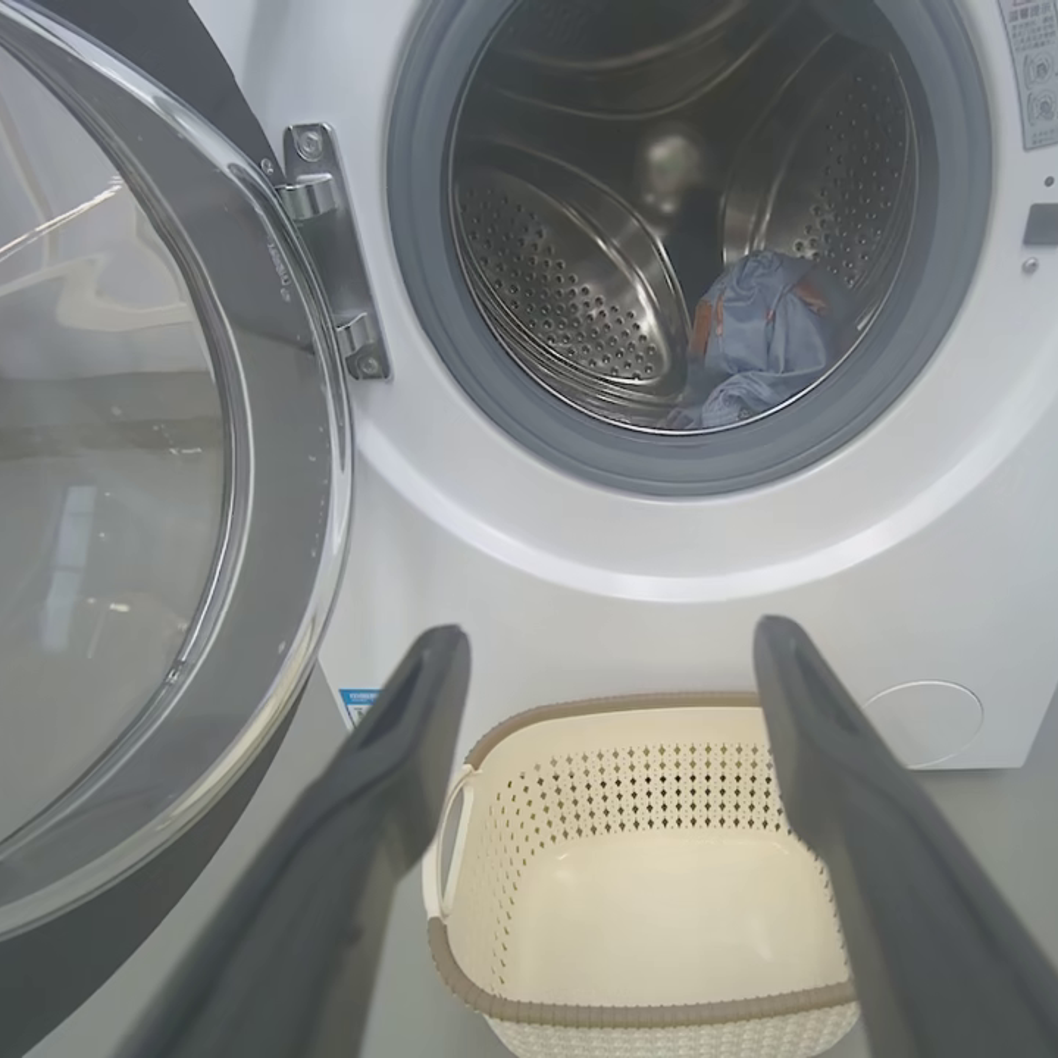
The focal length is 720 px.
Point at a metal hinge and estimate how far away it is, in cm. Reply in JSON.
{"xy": [334, 249], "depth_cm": 37.9}
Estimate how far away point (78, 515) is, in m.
0.25
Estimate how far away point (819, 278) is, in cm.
52.9
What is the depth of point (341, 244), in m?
0.38
